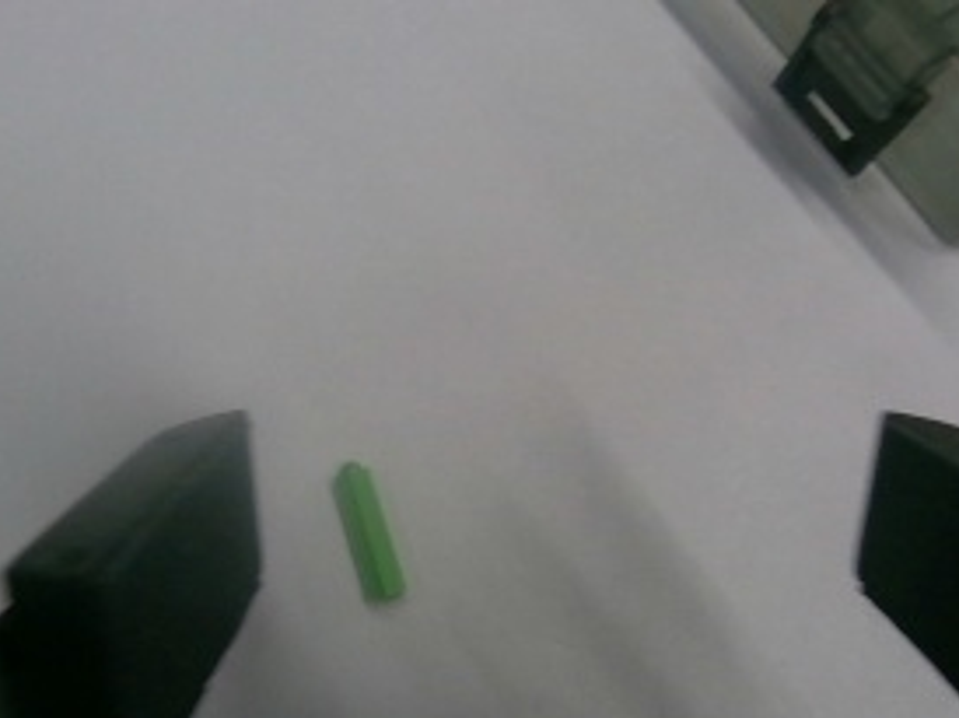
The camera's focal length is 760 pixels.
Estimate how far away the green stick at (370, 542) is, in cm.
14.2
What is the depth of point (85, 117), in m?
0.16
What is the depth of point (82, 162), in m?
0.16
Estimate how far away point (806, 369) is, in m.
0.15
